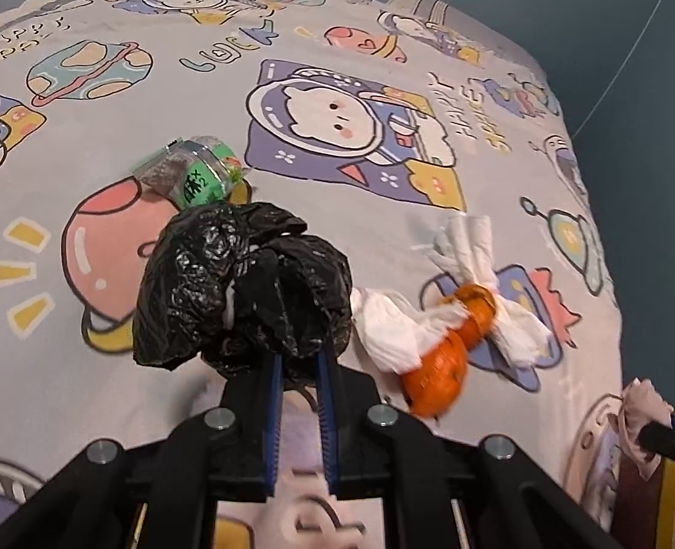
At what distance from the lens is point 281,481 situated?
0.194 meters

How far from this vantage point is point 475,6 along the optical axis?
1212 mm

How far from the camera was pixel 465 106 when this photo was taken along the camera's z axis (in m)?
0.567

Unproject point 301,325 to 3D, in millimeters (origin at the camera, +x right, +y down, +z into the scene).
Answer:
(-11, 16, 115)

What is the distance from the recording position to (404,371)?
24.4 centimetres

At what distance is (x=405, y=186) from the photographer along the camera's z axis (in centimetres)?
39.4

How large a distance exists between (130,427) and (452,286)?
27.8 cm

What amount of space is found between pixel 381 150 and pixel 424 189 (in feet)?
0.224

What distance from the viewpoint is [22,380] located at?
0.542ft

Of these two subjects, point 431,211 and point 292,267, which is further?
point 431,211

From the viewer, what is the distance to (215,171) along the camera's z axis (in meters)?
0.272

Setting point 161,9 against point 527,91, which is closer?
point 161,9

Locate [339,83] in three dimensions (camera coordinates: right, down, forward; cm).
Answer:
(0.7, -26.4, 48.3)

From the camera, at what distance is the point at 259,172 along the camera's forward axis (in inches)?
13.30

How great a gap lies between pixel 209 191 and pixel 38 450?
0.217m

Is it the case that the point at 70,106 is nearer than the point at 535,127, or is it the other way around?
the point at 70,106

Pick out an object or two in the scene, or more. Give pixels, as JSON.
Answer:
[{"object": "crumpled black plastic bag", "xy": [233, 288]}]

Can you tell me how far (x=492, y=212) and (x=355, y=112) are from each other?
20.8 centimetres
